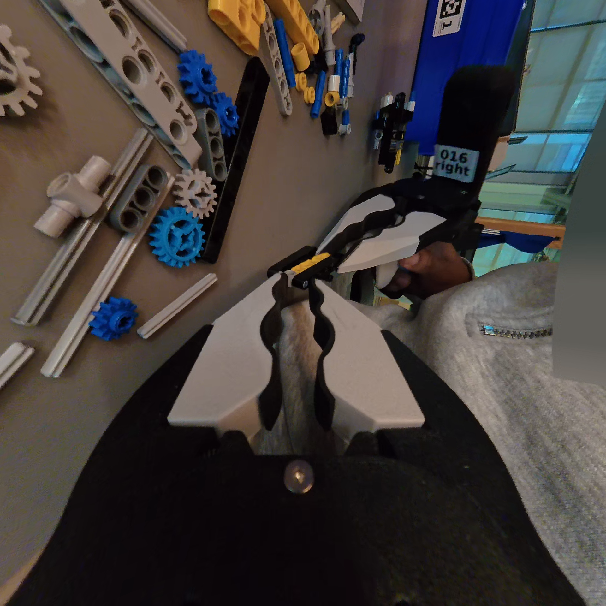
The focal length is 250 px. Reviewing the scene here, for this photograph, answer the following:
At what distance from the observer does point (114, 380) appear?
9.2 centimetres

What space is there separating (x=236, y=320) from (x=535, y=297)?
244 millimetres

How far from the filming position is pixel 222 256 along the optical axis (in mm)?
123

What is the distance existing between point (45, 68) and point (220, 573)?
0.356 feet

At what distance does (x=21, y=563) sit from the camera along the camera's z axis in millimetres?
80

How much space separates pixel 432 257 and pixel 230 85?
22.3 cm

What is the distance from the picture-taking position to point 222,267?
125 millimetres

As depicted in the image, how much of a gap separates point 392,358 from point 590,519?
0.505ft

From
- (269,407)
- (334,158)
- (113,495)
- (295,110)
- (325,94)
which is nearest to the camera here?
(113,495)

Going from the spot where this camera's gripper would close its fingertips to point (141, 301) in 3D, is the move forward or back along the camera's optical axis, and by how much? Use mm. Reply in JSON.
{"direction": "back", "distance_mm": 59}

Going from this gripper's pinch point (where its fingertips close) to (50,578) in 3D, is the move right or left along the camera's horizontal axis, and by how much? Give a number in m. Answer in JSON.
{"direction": "left", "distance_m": 0.041}

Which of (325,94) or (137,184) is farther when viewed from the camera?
(325,94)

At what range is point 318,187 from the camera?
0.192m

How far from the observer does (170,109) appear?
78mm

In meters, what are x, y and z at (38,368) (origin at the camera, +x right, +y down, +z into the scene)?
(-0.075, 0.019, 0.072)

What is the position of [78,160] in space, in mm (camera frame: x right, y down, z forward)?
(-60, -38, 68)

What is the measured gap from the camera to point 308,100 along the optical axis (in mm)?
147

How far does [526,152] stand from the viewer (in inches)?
185.04

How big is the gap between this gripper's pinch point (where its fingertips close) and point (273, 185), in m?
0.055

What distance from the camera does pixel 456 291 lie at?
0.246 metres

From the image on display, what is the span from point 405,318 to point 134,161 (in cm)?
27.1

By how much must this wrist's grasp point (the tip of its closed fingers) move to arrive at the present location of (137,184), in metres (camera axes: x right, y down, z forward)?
(-0.049, -0.020, -0.078)

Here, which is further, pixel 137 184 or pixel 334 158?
pixel 334 158

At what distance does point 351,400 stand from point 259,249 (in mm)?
105

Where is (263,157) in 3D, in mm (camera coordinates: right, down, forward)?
(-20, -75, 131)

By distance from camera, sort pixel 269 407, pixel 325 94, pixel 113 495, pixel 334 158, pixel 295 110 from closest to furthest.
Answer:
pixel 113 495 < pixel 269 407 < pixel 295 110 < pixel 325 94 < pixel 334 158

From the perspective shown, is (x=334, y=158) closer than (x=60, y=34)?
No
